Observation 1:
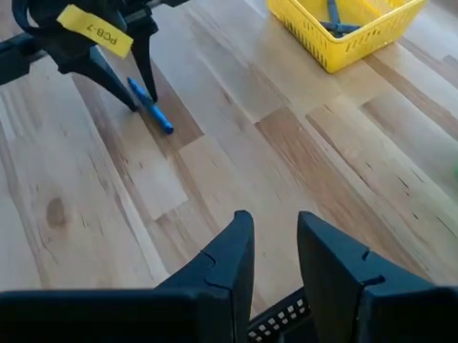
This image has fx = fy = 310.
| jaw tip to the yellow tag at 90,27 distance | 19.7 centimetres |
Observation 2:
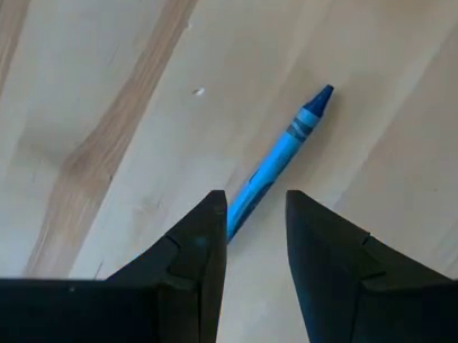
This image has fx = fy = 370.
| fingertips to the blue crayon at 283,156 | 1.2 centimetres to the right, 0.2 centimetres up and 3.9 centimetres forward |
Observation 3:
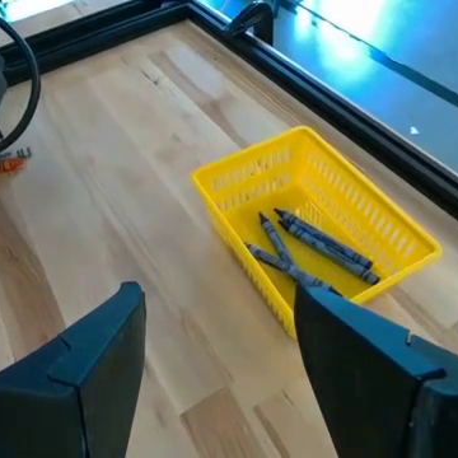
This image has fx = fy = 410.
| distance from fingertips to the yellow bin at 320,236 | 24.8 centimetres |
